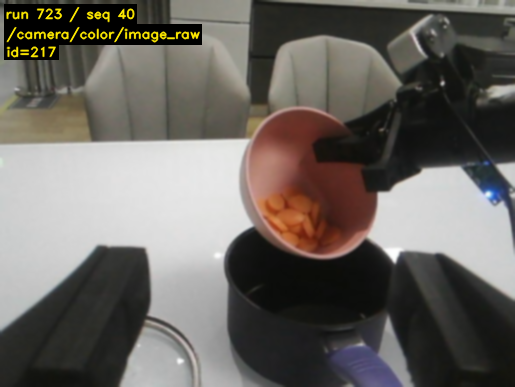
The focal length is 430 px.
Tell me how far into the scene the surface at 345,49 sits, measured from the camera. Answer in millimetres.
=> 1437 mm.
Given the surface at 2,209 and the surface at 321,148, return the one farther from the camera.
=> The surface at 2,209.
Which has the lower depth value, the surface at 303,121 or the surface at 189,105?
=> The surface at 303,121.
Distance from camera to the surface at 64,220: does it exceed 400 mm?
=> Yes.
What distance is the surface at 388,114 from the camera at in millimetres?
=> 375 mm.
